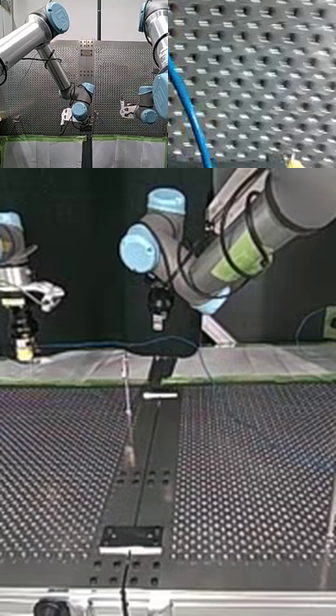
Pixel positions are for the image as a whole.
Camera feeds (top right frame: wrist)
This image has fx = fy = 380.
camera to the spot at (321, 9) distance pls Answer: 31.9 cm, roughly.
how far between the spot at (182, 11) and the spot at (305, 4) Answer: Best guess: 9.8 cm.
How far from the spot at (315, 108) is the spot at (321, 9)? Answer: 8.4 cm
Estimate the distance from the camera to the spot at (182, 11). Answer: Roughly 31.2 cm from the viewpoint.
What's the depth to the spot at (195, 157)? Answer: Its depth is about 34.5 cm.
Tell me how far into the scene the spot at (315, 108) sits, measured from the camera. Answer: Roughly 34.3 cm from the viewpoint.
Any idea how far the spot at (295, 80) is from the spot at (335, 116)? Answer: The distance is about 5.0 cm.
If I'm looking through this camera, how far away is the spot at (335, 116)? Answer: 34.7 cm from the camera.
